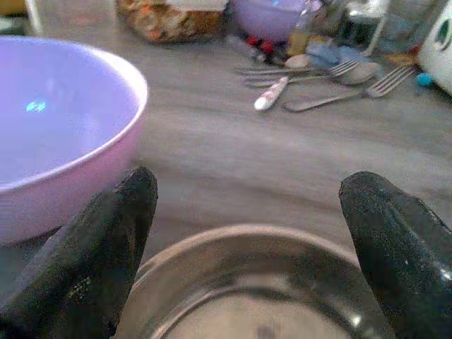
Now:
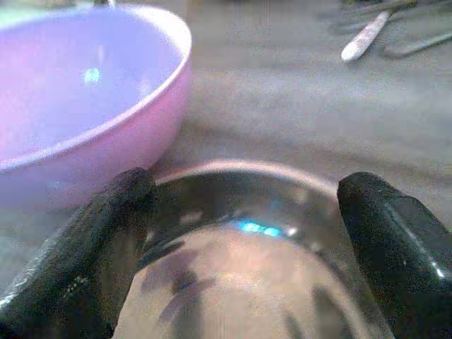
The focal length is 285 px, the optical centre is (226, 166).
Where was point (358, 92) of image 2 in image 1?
[268, 137]
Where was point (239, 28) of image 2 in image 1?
[167, 72]
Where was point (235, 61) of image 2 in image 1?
[165, 102]
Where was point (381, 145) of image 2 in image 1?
[286, 179]
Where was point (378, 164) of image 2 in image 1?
[284, 194]
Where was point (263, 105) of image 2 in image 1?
[190, 142]
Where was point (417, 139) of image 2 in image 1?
[310, 175]
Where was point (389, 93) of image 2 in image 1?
[290, 139]
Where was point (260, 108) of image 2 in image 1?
[189, 144]
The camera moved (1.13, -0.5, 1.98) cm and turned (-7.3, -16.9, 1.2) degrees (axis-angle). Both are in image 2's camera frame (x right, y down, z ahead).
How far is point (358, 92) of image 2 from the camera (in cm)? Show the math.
Match in image 1: (268, 137)
Lens distortion: small
Without the rotation = (268, 137) rotated by (7.3, 16.9, -1.2) degrees = (362, 93)
Parallax in x = 362 - 358 = 4 px, too small to triangulate
Depth by eye ≈ 18.8 cm
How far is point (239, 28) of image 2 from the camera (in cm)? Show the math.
Match in image 1: (167, 72)
Lens distortion: small
Without the rotation = (167, 72) rotated by (7.3, 16.9, -1.2) degrees = (249, 32)
Parallax in x = 249 - 239 = 10 px
Pixels from centre = 249 - 226 = 23 px
Depth = (focal length · move right - pixels from centre · move ahead) / parallax = (285 · 1.13 - 23 · 1.98) / 10 = (322.05 - 45.54) / 10 = 276.51 / 10 = 27.7 cm
